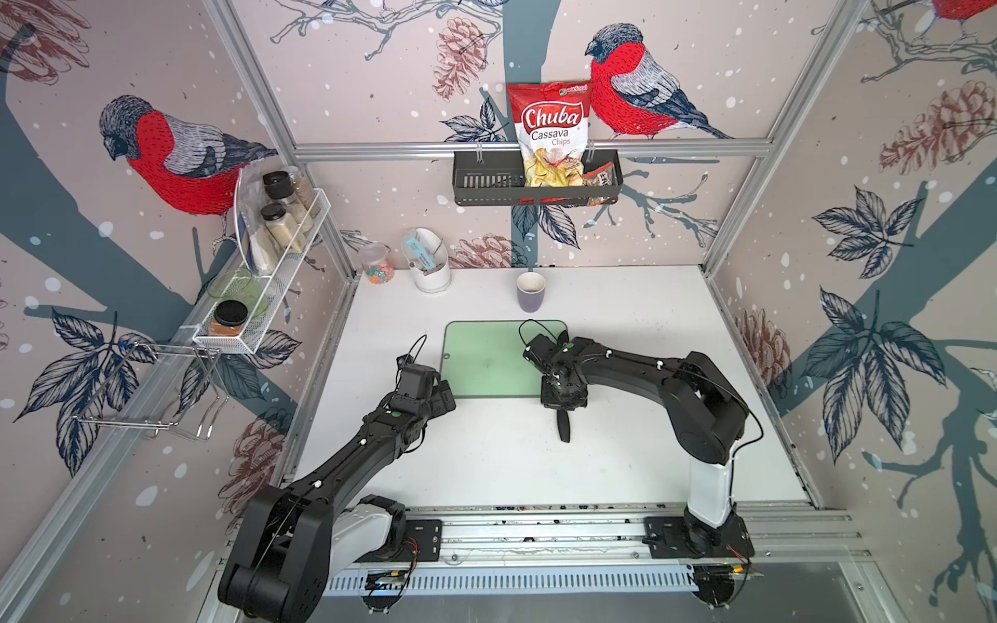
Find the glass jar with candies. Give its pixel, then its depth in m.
(377, 260), 1.148 m
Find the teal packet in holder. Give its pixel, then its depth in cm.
(425, 258), 106.1 cm
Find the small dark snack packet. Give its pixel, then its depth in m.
(606, 175), 0.876 m
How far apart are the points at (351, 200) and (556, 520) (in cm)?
97.3
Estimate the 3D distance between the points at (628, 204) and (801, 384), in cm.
62.9
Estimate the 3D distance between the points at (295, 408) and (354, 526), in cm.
53.5
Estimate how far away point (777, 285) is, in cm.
93.7
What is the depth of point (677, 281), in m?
1.200
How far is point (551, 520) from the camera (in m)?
0.778
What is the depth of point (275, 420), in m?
0.900
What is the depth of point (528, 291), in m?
1.041
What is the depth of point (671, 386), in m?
0.512
